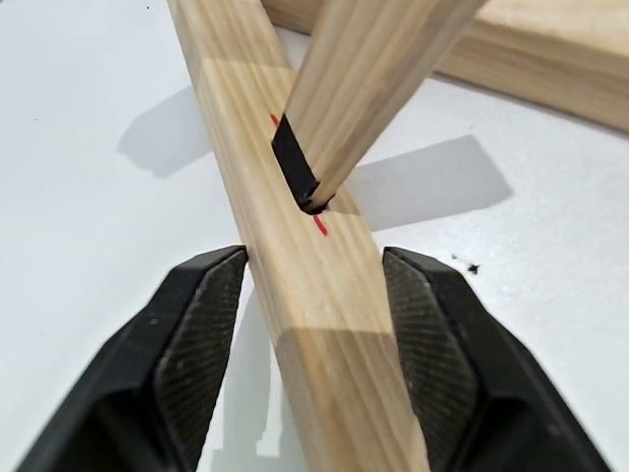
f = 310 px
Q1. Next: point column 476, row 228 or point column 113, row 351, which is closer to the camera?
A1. point column 113, row 351

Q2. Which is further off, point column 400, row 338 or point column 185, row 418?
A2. point column 400, row 338

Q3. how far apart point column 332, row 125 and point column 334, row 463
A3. 3.3 in

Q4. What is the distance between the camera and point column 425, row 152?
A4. 4.8 in

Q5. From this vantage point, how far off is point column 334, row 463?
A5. 2.8 in

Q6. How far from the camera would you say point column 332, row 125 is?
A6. 3.2 in

